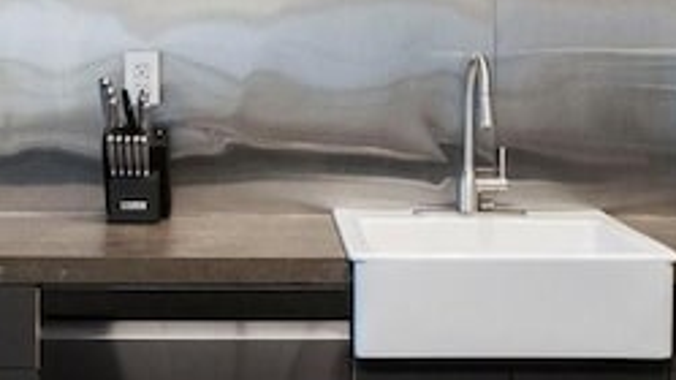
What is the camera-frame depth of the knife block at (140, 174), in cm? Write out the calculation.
Opposite edges: (137, 129), (137, 223)
Actual size parallel to the image plane ~ 22.5 cm
Size in the image = 223 - 129 = 94 px
Focal length ~ 1340 px
Depth = focal length * actual size / size in the image = 1340 * 22.5 / 94 = 320.7 cm
